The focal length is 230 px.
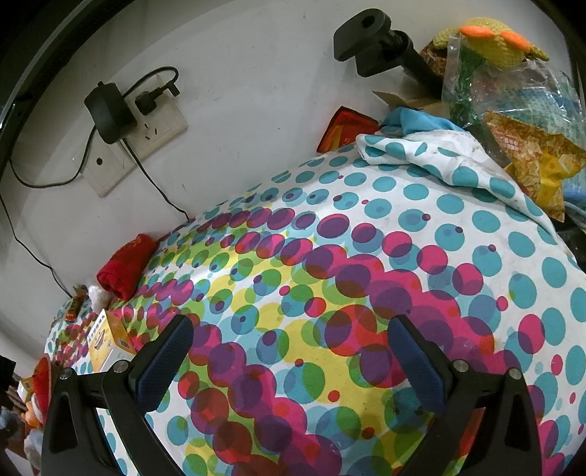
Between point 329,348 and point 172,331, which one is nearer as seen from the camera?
point 172,331

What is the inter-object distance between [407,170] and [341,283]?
138 millimetres

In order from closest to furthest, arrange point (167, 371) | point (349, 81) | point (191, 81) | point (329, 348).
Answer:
point (167, 371), point (329, 348), point (191, 81), point (349, 81)

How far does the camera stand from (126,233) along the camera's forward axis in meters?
0.29

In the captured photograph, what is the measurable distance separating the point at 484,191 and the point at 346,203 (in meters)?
0.13

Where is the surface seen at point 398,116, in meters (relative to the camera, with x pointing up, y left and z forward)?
(0.155, -0.132, 0.240)

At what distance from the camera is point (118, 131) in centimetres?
17.2

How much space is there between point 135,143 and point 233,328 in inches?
9.83

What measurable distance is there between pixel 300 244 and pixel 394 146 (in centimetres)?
13.0

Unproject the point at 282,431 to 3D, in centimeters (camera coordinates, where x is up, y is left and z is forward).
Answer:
(-10.4, 0.5, 9.2)

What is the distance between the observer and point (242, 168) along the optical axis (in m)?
0.29

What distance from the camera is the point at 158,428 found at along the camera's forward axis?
0.11 meters

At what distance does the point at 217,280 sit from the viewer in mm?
202

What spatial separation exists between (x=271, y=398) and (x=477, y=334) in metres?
0.12

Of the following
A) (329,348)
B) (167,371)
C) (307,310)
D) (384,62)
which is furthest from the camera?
(384,62)

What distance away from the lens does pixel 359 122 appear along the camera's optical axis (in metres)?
0.27

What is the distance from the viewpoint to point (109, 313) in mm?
203

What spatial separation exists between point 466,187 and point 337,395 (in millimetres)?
191

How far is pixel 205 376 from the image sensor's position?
0.441 feet

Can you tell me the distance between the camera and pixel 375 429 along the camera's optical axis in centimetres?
7.8

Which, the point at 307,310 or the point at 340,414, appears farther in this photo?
the point at 307,310

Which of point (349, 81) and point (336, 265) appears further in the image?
point (349, 81)

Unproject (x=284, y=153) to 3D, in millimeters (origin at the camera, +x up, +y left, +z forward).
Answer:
(111, 10, 290)
